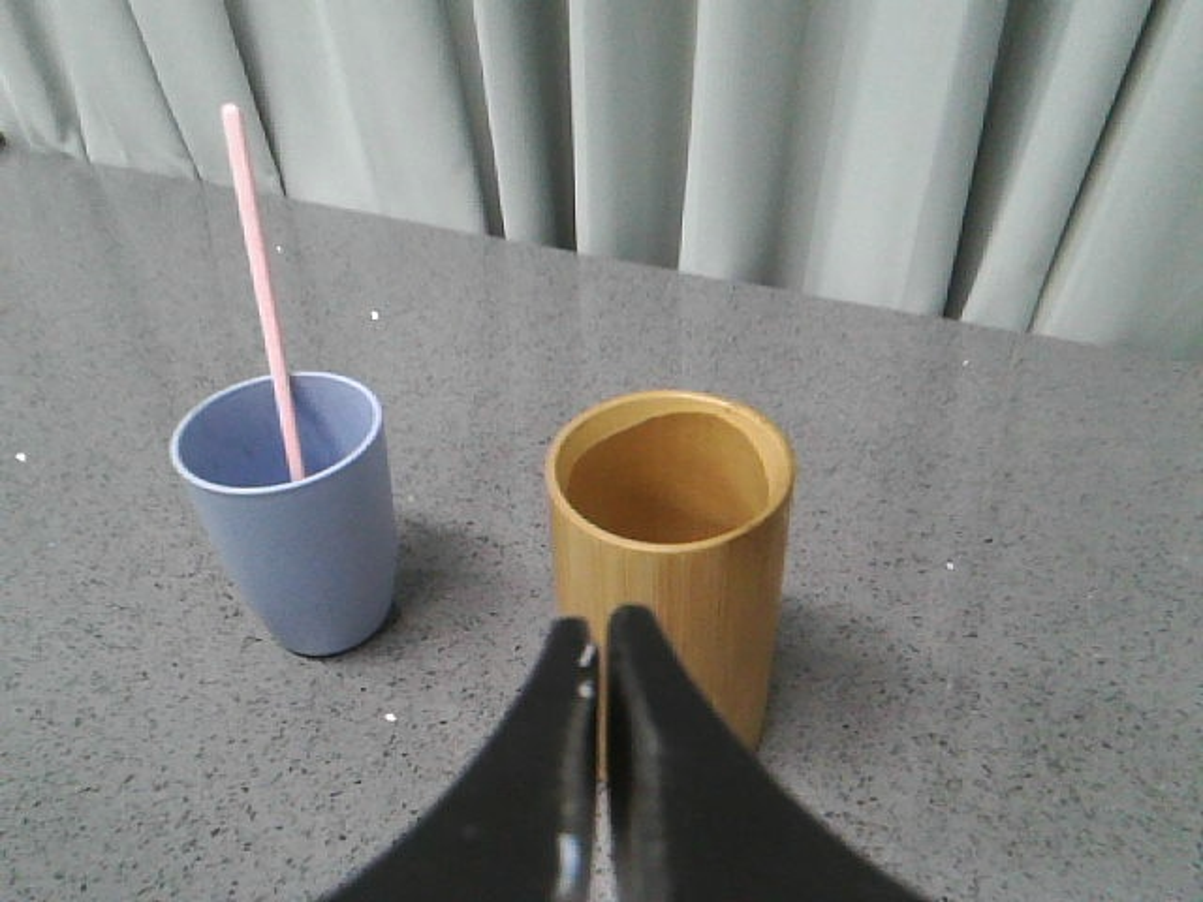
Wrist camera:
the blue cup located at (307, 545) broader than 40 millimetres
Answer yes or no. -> yes
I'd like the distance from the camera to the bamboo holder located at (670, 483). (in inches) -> 13
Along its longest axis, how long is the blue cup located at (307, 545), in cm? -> 12
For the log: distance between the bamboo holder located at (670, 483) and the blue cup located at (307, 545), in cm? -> 14
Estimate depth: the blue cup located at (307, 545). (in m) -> 0.35
